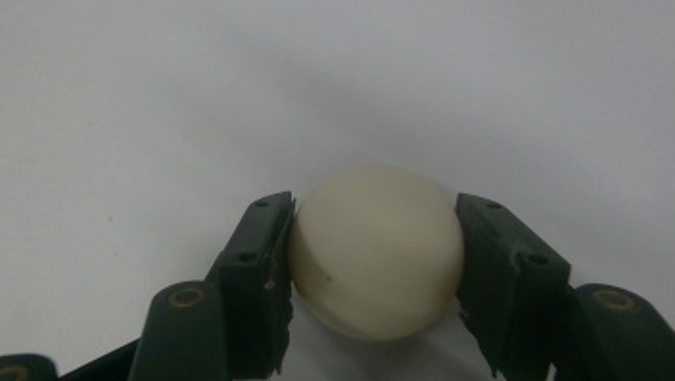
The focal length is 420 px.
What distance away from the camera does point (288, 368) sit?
0.11m

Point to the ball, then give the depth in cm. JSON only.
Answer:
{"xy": [372, 253], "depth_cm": 8.3}

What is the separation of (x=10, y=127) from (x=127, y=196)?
0.05 m

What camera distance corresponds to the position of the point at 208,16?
5.74 inches

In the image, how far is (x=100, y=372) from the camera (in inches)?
2.50

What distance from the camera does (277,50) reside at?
0.464 ft

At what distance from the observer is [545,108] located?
13.7 cm

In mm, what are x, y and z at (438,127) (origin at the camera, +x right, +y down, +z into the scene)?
(32, -20, 133)

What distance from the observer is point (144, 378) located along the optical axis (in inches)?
2.05

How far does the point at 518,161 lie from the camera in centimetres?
13.0

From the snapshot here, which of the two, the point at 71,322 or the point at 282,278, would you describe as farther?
the point at 71,322

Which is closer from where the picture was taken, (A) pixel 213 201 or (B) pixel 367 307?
(B) pixel 367 307

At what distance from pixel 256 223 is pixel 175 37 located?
0.09 meters

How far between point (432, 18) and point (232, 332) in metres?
0.12

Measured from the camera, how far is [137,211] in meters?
0.12

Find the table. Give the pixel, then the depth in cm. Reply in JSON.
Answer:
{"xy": [116, 90], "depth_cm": 13.4}

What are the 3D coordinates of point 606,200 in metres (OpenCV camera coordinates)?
(0.081, 0.003, 0.126)

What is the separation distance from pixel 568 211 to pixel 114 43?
0.16 meters

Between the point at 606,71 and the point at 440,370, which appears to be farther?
the point at 606,71
